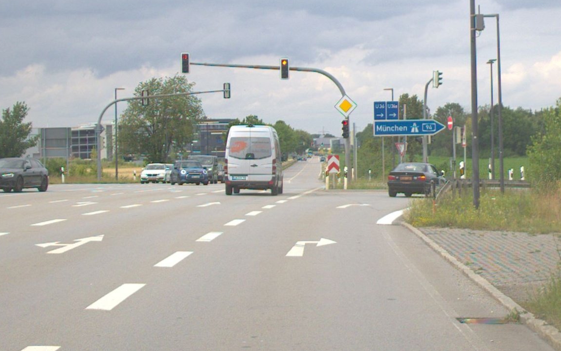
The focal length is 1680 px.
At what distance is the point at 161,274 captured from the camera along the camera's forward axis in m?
21.5

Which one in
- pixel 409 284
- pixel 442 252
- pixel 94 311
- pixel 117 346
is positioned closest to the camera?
pixel 117 346

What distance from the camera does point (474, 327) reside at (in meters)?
15.4

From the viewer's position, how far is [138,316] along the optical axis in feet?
52.8

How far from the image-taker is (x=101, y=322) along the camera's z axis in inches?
612

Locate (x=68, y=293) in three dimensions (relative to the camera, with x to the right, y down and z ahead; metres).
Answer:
(-2.36, 1.31, 18.74)

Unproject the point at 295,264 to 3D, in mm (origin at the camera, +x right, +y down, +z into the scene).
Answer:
(213, 1260, 23984)

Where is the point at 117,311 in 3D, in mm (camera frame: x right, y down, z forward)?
(-1622, 1335, 16712)

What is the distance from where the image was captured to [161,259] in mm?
24811

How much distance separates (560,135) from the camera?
46.5 m

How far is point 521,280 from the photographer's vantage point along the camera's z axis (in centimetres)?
2007

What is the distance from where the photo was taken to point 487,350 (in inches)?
533

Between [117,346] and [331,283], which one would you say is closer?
[117,346]

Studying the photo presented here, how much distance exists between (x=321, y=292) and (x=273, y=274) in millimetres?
2763

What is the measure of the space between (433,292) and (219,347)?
19.6 feet

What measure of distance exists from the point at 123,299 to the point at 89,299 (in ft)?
1.20

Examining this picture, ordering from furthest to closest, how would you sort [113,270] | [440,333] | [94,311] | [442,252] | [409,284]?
[442,252] → [113,270] → [409,284] → [94,311] → [440,333]

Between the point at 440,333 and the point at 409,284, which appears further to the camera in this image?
the point at 409,284

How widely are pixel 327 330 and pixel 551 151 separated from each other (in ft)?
104

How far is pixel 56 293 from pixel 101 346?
17.1 feet

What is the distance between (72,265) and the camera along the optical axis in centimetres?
2327

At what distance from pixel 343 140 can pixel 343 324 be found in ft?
193

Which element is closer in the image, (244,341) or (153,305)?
(244,341)
